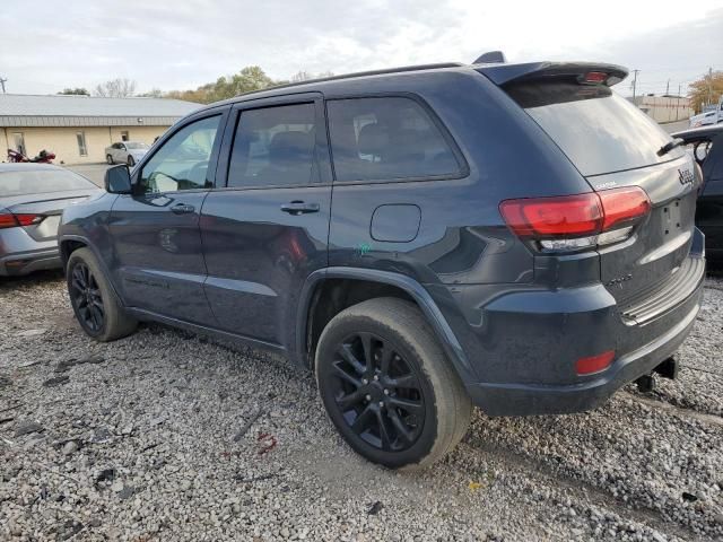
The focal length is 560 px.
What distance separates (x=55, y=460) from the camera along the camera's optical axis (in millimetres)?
2924

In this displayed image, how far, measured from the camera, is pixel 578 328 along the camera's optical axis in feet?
6.82

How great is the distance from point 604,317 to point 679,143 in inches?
56.1

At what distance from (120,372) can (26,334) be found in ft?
5.20

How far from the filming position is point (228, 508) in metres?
2.51

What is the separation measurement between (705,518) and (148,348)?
12.6 ft

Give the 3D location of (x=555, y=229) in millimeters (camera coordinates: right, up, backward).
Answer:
(717, 153, -2059)

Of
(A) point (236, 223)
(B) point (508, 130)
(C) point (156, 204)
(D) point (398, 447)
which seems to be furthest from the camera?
(C) point (156, 204)

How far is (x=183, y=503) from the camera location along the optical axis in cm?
256

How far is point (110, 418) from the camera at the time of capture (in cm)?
336

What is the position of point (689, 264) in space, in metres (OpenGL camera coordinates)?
(1.68, 0.03, -2.84)

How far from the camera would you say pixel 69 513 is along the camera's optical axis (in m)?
2.52

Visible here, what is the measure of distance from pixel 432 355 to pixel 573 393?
0.59 meters

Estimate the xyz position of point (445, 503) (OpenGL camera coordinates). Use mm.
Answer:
(377, -1041, -2496)

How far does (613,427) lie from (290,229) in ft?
6.56

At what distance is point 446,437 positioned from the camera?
8.15 ft

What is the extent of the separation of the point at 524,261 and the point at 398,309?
676 millimetres

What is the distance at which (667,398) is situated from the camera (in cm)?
323

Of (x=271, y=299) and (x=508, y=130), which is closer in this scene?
(x=508, y=130)

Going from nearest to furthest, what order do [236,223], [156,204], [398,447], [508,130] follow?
[508,130]
[398,447]
[236,223]
[156,204]

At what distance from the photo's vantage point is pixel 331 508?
8.17 feet

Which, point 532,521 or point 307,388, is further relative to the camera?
point 307,388
